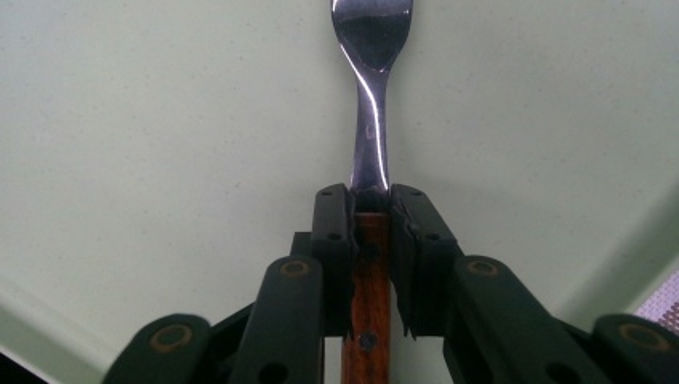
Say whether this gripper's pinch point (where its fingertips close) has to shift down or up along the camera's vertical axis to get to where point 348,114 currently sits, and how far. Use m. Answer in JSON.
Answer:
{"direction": "up", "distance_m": 0.033}

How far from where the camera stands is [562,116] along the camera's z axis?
0.369 ft

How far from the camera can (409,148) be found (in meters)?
0.120

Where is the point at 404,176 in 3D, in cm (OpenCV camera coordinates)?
(2.3, -0.5, 12.2)

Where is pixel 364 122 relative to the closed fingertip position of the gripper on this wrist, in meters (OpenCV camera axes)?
(-0.002, -0.025, -0.019)

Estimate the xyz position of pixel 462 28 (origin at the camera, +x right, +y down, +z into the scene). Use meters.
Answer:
(0.040, -0.053, 0.112)

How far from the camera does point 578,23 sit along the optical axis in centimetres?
10.8

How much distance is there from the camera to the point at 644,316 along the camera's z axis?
0.122 m

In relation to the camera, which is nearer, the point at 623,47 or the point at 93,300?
the point at 623,47

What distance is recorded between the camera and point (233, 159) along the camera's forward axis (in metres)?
0.128

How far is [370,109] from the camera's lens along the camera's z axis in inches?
3.64

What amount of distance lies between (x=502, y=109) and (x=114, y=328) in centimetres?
17.3

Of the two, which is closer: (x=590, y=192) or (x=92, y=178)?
(x=590, y=192)

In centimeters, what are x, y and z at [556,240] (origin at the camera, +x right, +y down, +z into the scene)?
(7.4, 1.7, 11.8)

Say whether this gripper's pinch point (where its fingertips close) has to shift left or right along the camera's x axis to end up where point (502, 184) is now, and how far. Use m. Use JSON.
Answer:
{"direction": "right", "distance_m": 0.047}

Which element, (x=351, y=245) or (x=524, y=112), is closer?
(x=351, y=245)

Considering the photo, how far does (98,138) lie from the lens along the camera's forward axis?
0.132 meters

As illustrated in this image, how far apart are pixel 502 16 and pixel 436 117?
0.037 meters

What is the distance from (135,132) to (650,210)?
18.1cm

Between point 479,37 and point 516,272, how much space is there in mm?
81

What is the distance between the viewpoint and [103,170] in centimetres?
13.4

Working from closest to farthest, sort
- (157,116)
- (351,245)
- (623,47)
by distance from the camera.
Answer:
(351,245), (623,47), (157,116)

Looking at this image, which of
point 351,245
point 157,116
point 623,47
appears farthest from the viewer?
point 157,116

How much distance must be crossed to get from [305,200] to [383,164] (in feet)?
0.137

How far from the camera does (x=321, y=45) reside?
118 mm

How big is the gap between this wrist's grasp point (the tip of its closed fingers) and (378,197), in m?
0.017

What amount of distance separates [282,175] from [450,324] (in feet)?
0.255
